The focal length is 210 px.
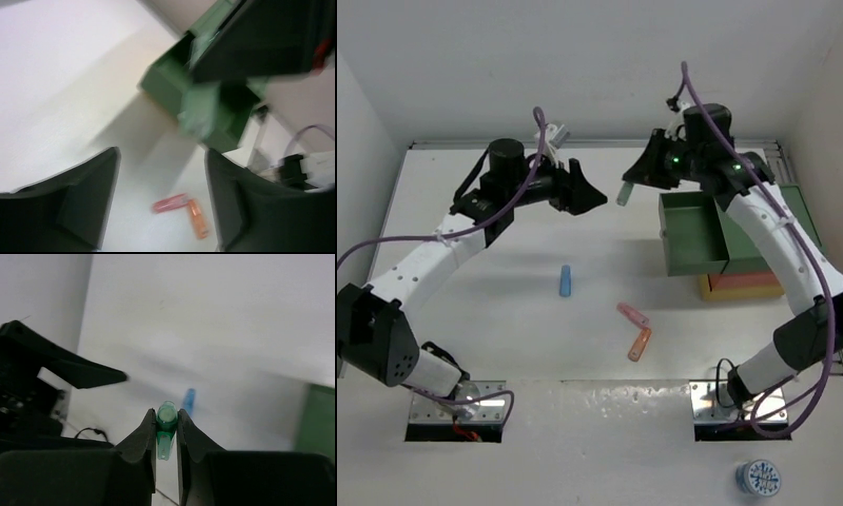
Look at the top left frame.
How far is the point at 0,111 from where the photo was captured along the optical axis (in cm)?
36.0

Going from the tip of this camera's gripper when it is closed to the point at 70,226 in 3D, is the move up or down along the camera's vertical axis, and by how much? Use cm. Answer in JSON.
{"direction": "down", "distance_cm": 2.0}

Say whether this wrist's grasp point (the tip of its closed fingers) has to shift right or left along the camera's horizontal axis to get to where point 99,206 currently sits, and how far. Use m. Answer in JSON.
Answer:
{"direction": "left", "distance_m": 0.031}

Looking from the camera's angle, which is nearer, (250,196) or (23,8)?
(250,196)

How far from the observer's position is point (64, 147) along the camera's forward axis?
388mm

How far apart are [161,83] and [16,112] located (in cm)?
27.7

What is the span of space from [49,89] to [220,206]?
0.427 metres

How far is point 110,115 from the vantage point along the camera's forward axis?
18.00 inches

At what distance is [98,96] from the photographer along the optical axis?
461 mm

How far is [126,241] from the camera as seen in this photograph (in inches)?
14.78

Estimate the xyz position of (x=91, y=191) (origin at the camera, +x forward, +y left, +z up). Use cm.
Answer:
(9.8, 3.7, -3.1)

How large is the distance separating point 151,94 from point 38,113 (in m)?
0.231

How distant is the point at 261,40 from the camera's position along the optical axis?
0.141 m

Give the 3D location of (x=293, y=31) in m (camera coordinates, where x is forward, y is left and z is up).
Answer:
(0.133, -0.081, 0.062)

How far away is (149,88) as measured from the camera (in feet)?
1.062

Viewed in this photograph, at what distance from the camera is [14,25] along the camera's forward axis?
1.411ft

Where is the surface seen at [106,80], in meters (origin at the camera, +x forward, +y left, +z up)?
(0.485, 0.149, 0.107)

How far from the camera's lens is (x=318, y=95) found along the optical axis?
663 millimetres

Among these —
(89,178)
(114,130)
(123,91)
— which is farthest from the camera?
(123,91)

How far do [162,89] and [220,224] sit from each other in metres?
0.235

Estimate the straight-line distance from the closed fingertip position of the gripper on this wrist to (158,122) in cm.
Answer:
36.5

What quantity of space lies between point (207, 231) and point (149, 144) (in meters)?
0.233

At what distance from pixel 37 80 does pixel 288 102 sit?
762 mm

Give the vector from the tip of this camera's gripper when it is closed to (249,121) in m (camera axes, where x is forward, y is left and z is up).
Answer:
(0.207, -0.145, 0.027)

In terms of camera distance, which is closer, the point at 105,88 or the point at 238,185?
the point at 238,185

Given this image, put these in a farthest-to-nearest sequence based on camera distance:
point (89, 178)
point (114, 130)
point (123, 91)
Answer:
1. point (123, 91)
2. point (114, 130)
3. point (89, 178)

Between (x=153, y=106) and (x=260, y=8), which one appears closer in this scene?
(x=260, y=8)
